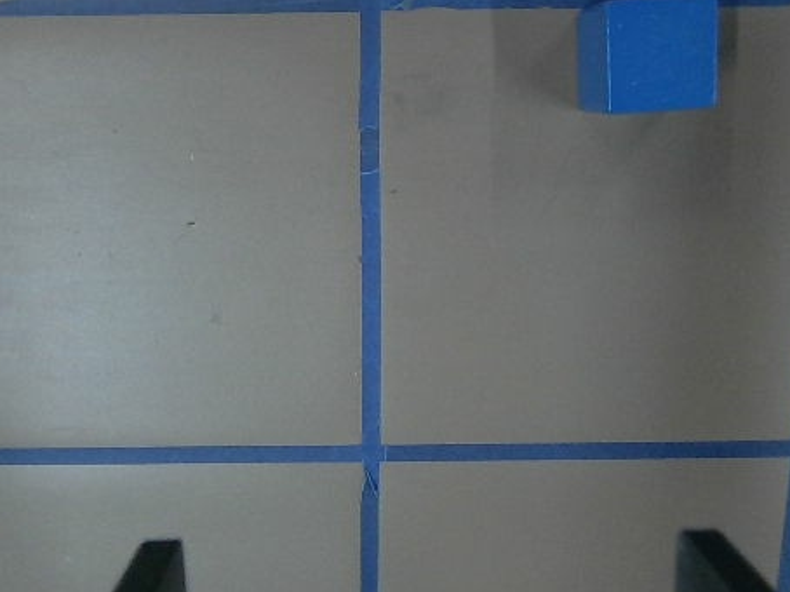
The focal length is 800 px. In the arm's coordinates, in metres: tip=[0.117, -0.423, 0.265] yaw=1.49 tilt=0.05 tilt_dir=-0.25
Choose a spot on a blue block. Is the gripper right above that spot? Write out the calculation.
Blue block: pixel (646, 47)
Going straight down, the gripper lands at: (394, 297)
Offset right in the picture ≈ 0.110 m
Offset up in the picture ≈ 0.122 m
Picture right, in the arm's axes = (cos(yaw), sin(yaw)) = (cos(1.49), sin(1.49)) = (0.081, 0.997)
Picture up, in the arm's axes = (-sin(yaw), cos(yaw)) = (-0.997, 0.081)
Move = offset right · picture right + offset up · picture up = 0.110 · (0.081, 0.997) + 0.122 · (-0.997, 0.081) = (-0.113, 0.120) m
New position = tip + move = (0.117, -0.423) + (-0.113, 0.120) = (0.004, -0.303) m
Distance to move = √((-0.113)² + 0.120²) = 0.165 m
Lined up (within 0.02 m)? 0.165 ≥ 0.02, so no
